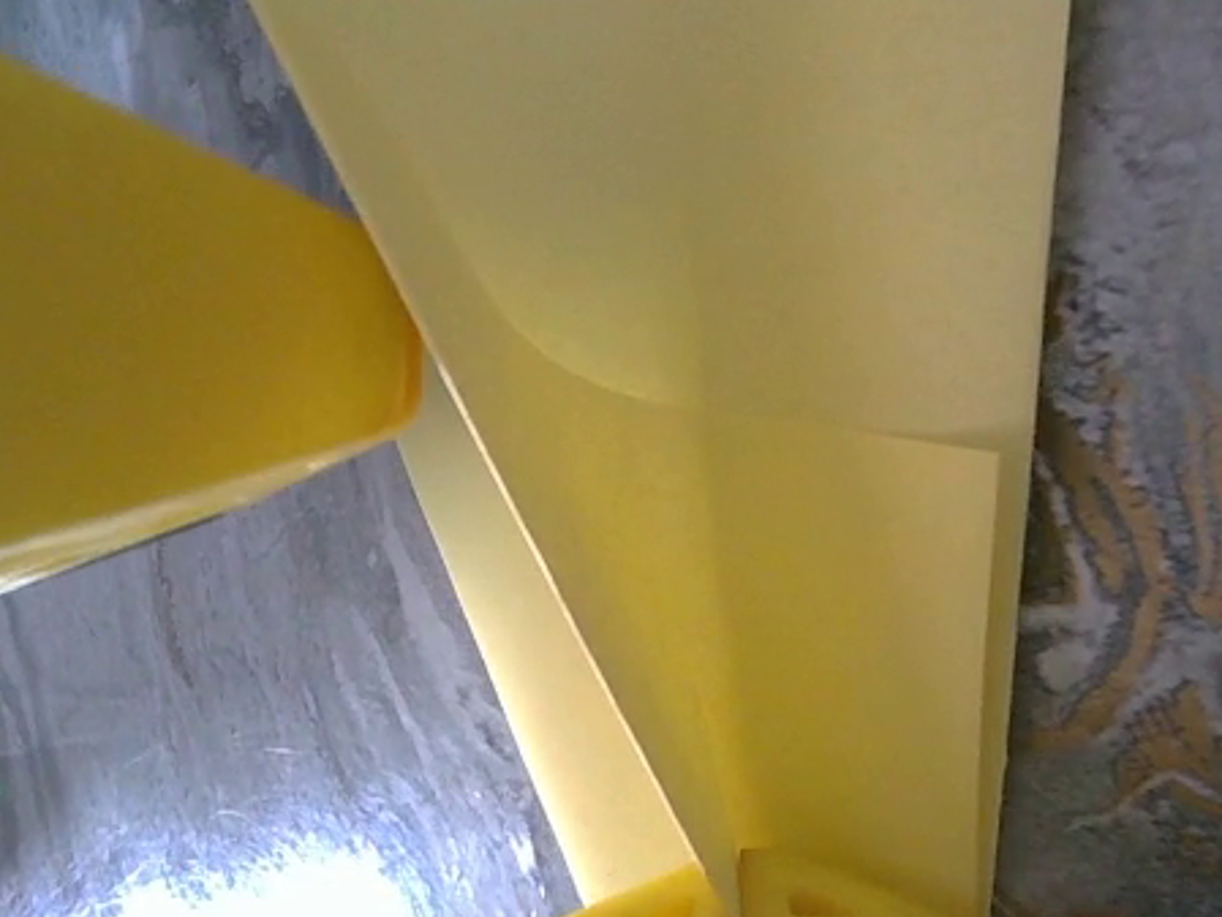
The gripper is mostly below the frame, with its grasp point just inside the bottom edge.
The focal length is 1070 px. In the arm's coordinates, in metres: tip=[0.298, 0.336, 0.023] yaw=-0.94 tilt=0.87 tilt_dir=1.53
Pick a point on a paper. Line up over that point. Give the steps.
Paper: pixel (687, 131)
Where the gripper would land: (785, 893)
Gap right in the picture ≈ -0.002 m
Gap up in the picture ≈ 0.070 m
Picture right, in the arm's axes = (cos(yaw), sin(yaw)) = (cos(-0.94), sin(-0.94)) = (0.590, -0.808)
Picture up, in the arm's axes = (-sin(yaw), cos(yaw)) = (0.808, 0.590)
Move = gap right × picture right + gap up × picture up = -0.002 × (0.590, -0.808) + 0.070 × (0.808, 0.590) = (0.055, 0.043) m
New position = tip + move = (0.298, 0.336) + (0.055, 0.043) = (0.353, 0.379) m
Distance to move = √(0.055² + 0.043²) = 0.070 m
Already lined up (within 0.02 m)? 0.070 ≥ 0.02, so no
